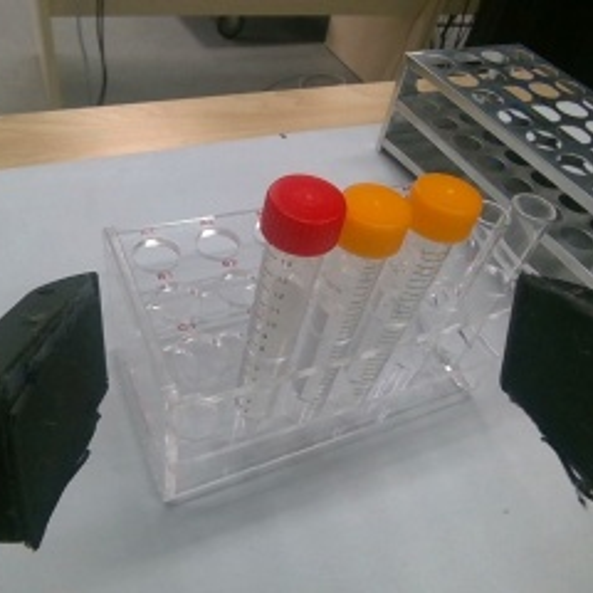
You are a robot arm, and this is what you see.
The orange cap at pixel (443,196) stays put; if you carried the red cap at pixel (302,216) there, would you move it right or left across the image?
Answer:
right
Which side is the metal perforated rack at pixel (539,139) on compared to the orange cap at pixel (443,196) in the image, right or left?
Answer:
right
From what you can see, is the red cap at pixel (302,216) too wide to fit between fingers opened to 1.7 inches? Return a boolean.
Answer:
false
Is the red cap at pixel (302,216) closer to the camera than the metal perforated rack at pixel (539,139)? Answer closer if so, farther if not.
Answer:
closer
Is a finger opening of 1.6 inches wide enough for the orange cap at pixel (443,196)? Return a boolean.
Answer:
true
The metal perforated rack at pixel (539,139) doesn't move, so does the orange cap at pixel (443,196) have to travel farther from the camera or closer to the camera to get to it?
Answer:
farther
